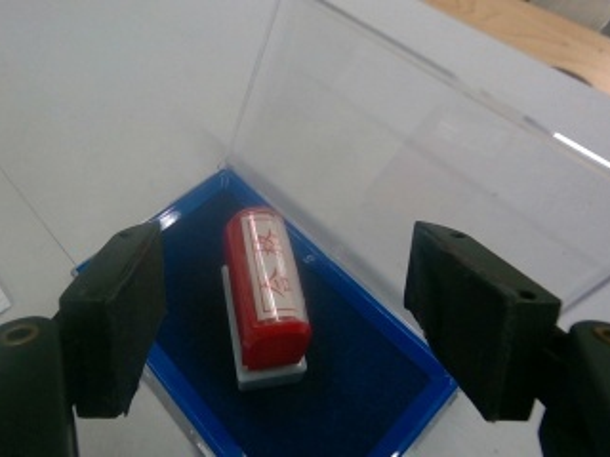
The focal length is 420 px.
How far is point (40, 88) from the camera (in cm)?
25.3
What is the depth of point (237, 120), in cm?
23.8
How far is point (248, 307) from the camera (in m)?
0.125
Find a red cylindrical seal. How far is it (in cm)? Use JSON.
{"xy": [273, 326], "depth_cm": 12.0}
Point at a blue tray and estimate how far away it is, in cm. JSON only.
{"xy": [372, 393], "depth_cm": 14.6}
